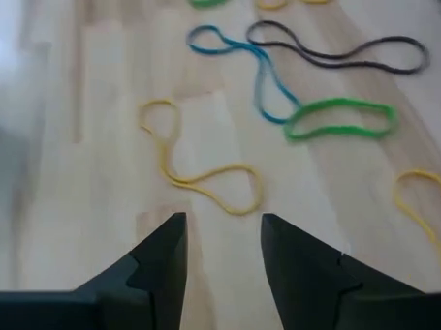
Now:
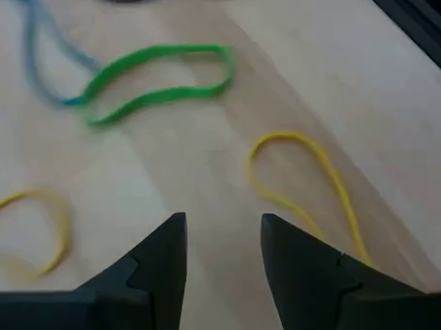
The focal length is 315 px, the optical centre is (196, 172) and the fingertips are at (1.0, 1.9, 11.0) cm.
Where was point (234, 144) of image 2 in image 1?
[385, 171]
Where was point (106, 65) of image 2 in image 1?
[306, 103]
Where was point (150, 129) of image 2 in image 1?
[328, 149]
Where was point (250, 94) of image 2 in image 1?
[405, 141]
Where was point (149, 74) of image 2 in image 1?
[333, 114]
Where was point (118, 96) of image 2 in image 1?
[310, 124]
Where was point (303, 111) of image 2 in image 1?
out of view
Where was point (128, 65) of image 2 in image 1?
[320, 106]
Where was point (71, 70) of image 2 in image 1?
[283, 102]
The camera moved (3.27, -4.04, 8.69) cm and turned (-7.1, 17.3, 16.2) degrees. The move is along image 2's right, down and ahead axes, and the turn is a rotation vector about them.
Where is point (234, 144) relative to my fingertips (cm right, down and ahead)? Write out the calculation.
Match in image 1: (385, 171)
Lens distortion: small
Corrected for the turn = (385, 171) rotated by (7.1, -17.3, -16.2) degrees = (264, 99)
Parallax in y = 99 - 144 = -45 px
Pixels from centre = 99 - 172 = -73 px
Depth = (focal length * move down - pixels from centre * move ahead) / parallax = (315 * (-4.04) - (-73) * 8.69) / (-45) = (-1272.6 - (-634.37)) / (-45) = -638.23 / (-45) = 14.2 cm
Right of the camera = (x - centre x) * depth / focal length = (234 - 196) * 14.2 / 315 = 1.7 cm
Down from the camera = (y - centre y) * depth / focal length = (144 - 172) * 14.2 / 315 = -1.3 cm
From the fingertips = (right, down, depth) - fingertips = (1.7, -1.3, 14.2) - (1.0, 1.9, 11.0) = (0.7, -3.2, 3.2) cm
Would the fingertips close on that exact spot? no
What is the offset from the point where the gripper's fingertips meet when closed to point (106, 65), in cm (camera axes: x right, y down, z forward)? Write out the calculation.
Match in image 1: (306, 103)
Lens distortion: small
Corrected for the turn = (306, 103) rotated by (7.1, -17.3, -16.2) degrees = (182, 50)
Parallax in x = 182 - 106 = 76 px
Pixels from centre = 182 - 196 = -14 px
Depth = (focal length * move right - pixels from centre * move ahead) / parallax = (315 * 3.27 - (-14) * 8.69) / 76 = (1030.05 - (-121.66)) / 76 = 1151.71 / 76 = 15.2 cm
Right of the camera = (x - centre x) * depth / focal length = (106 - 196) * 15.2 / 315 = -4.3 cm
Down from the camera = (y - centre y) * depth / focal length = (65 - 172) * 15.2 / 315 = -5.2 cm
From the fingertips = (right, down, depth) - fingertips = (-4.3, -5.2, 15.2) - (1.0, 1.9, 11.0) = (-5.3, -7.1, 4.2) cm
Would the fingertips close on that exact spot? no
